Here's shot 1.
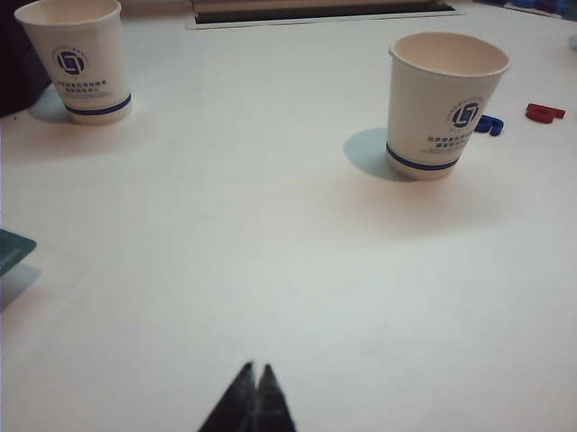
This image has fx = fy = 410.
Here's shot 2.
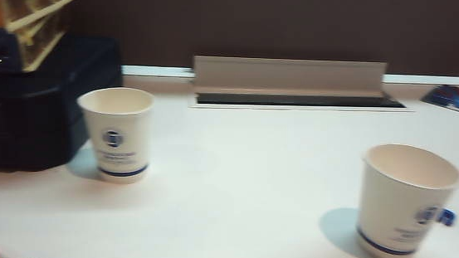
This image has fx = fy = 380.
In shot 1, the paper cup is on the right.
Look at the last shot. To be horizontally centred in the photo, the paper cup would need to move right.
